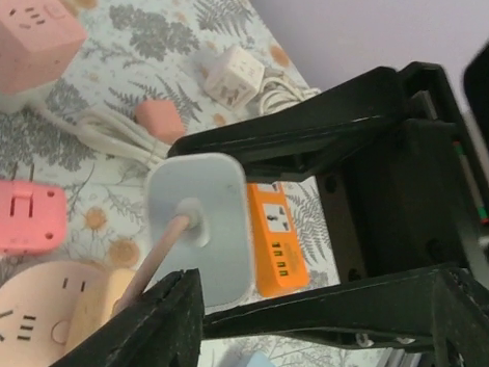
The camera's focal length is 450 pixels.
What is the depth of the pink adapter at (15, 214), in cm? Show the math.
Actual size ≈ 5.7 cm
Endpoints: (14, 254), (16, 180)
Size in pixels = √((16 - 14)² + (254 - 180)²) = 74 px
Depth = focal length × actual size / size in pixels = 450 × 5.7 / 74 = 34.7 cm
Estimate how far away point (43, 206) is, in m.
0.35
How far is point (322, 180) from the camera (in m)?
0.20
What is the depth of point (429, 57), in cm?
74.4
